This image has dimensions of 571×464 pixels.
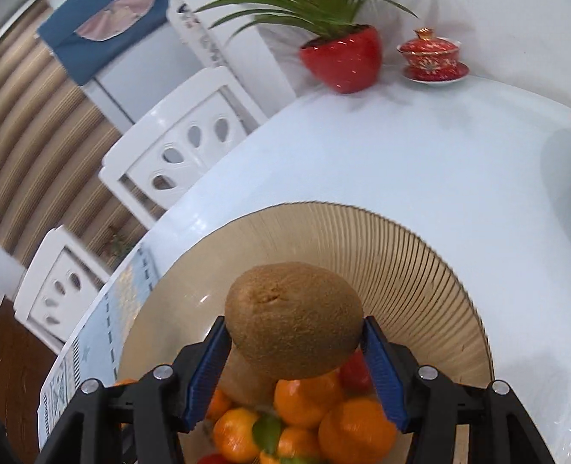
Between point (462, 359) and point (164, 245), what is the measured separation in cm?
42.6

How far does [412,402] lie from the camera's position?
58 mm

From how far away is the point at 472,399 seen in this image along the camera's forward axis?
0.054m

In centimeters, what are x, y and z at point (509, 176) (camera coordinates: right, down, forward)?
(22.6, -6.4, 19.3)

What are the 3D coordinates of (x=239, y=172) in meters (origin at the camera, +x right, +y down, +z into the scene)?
(-0.077, -0.100, 0.429)

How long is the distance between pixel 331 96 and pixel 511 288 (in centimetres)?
45.5

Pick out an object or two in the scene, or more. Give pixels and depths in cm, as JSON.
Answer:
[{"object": "tan bowl", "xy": [422, 263], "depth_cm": 12.5}, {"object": "brown kiwi", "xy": [294, 319], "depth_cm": 8.7}, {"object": "white table", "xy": [422, 165], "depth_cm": 25.7}]

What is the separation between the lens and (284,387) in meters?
0.143

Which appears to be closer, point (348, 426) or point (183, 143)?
point (348, 426)

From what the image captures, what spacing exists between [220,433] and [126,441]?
0.075m

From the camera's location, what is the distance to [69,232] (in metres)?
0.500

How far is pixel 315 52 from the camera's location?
379 millimetres

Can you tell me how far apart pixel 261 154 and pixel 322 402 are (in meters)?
0.383

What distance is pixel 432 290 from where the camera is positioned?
0.119m

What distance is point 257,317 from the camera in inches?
3.50

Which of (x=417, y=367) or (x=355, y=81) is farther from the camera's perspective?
(x=355, y=81)

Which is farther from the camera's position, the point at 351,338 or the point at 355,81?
the point at 355,81

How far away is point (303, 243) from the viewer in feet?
0.632
